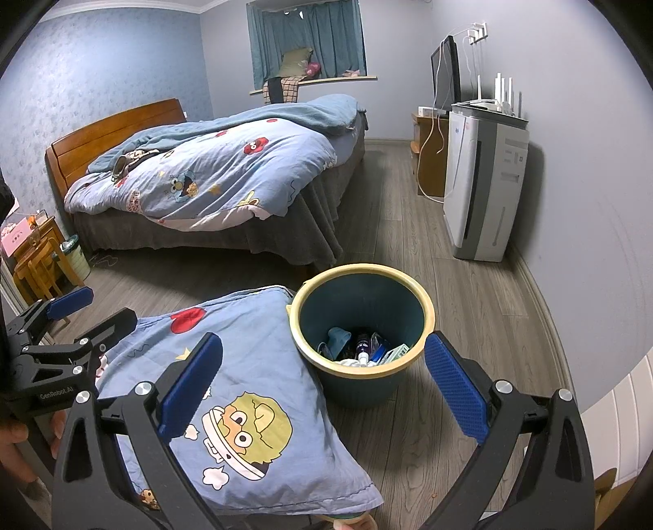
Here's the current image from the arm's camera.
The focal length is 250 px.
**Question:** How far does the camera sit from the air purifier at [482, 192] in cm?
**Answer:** 73.6 cm

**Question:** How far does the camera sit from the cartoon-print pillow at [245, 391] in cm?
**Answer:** 35.3 cm

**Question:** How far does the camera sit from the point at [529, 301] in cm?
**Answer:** 66.8 cm

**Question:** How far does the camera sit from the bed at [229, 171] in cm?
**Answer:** 67.2 cm

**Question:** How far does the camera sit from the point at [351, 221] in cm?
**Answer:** 124.0 cm

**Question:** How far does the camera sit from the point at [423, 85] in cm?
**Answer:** 216.3 cm

